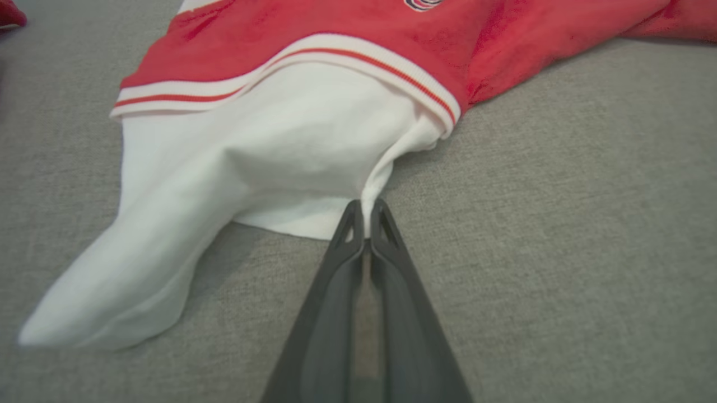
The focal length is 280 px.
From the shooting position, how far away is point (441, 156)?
0.379ft

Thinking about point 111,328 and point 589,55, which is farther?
point 589,55

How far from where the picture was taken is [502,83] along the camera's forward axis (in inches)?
5.25

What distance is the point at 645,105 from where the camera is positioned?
0.135m

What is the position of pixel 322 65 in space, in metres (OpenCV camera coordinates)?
(-0.014, -0.045, 0.096)

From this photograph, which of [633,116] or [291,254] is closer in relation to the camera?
[291,254]

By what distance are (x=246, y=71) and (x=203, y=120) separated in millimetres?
32

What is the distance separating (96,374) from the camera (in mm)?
76

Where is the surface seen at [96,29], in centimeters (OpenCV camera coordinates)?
(-18.5, -11.3, 17.7)

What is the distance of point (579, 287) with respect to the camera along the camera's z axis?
9.2 cm

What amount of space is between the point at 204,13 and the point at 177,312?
155mm

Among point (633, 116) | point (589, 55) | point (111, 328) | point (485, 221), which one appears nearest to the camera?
point (111, 328)

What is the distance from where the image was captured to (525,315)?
87mm

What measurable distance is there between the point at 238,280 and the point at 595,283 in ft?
0.403

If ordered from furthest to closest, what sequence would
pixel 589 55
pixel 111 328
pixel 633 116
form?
pixel 589 55, pixel 633 116, pixel 111 328

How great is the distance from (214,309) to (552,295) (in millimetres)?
112

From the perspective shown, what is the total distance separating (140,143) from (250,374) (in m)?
0.100

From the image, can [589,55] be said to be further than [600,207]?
Yes

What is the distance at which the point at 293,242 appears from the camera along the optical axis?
97 mm

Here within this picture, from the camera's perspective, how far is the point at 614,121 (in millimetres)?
128

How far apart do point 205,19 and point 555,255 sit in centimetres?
20.1

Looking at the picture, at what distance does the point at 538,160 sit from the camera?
0.115m

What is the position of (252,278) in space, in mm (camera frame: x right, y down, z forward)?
(-36, 29, 90)
